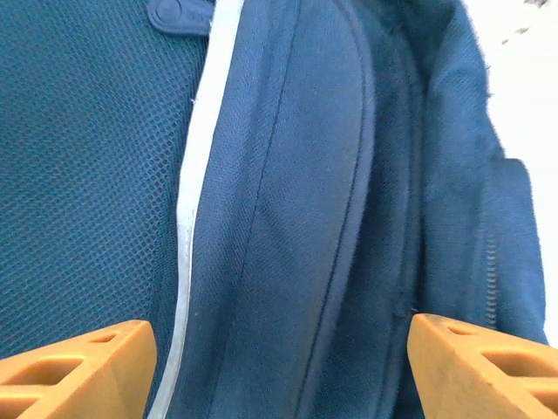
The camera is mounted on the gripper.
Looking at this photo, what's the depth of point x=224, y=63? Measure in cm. 10.3 cm
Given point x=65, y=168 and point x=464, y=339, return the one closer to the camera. point x=464, y=339
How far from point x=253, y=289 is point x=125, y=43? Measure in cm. 8.8 cm
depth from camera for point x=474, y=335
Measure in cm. 7.5 cm
